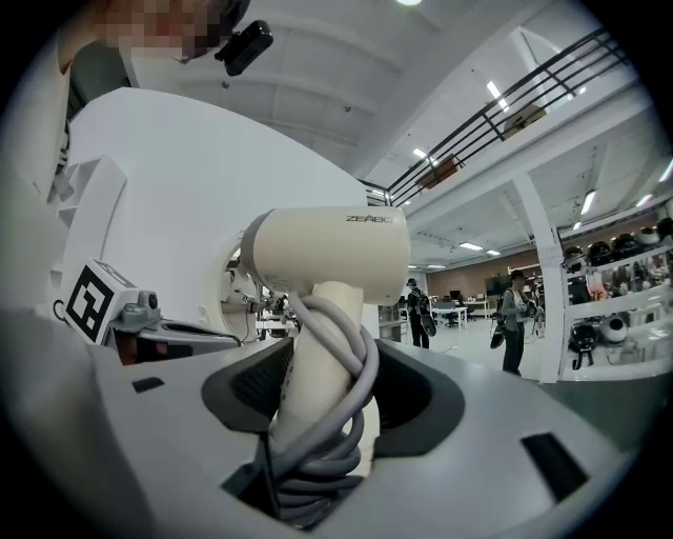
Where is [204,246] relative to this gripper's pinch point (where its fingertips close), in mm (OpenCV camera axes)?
(-610, -144, 515)

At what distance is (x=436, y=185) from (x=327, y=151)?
4.050 metres

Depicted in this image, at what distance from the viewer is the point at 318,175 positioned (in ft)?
3.215

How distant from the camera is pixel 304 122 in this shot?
3613 mm

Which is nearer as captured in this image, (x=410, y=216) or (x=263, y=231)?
(x=263, y=231)

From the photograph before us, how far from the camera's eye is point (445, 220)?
8.546 feet

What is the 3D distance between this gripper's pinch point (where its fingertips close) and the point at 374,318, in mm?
921

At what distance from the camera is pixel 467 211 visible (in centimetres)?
216.7

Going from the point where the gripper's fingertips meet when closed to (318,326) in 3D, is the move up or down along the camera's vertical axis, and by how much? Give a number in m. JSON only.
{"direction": "up", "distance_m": 0.023}

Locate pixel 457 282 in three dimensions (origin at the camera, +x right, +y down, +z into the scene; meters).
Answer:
(4.892, 0.657, 5.399)

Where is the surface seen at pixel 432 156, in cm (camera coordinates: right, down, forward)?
(193.7, -218.9, 249.3)

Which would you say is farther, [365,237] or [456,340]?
[456,340]

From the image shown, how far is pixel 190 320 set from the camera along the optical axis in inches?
21.64

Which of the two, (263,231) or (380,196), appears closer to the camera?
(263,231)

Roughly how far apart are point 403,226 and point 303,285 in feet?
0.230

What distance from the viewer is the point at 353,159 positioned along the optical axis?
4787 millimetres

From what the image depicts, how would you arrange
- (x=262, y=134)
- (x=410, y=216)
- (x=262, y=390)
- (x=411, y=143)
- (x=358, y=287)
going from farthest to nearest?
(x=411, y=143) → (x=410, y=216) → (x=262, y=134) → (x=358, y=287) → (x=262, y=390)

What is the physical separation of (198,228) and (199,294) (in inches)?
12.31

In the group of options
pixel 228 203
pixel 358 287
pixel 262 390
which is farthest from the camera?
pixel 228 203

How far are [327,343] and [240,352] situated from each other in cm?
4.3

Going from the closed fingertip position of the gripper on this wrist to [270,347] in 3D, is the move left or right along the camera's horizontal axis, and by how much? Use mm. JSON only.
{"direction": "left", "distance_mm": 26}

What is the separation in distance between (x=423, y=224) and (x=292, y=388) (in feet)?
10.457

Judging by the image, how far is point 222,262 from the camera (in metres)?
0.639

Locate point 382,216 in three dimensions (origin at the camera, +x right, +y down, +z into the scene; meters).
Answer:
(0.029, -0.031, 0.093)

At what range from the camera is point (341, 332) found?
77 mm

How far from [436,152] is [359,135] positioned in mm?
2763

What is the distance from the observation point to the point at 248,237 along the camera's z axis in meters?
0.103
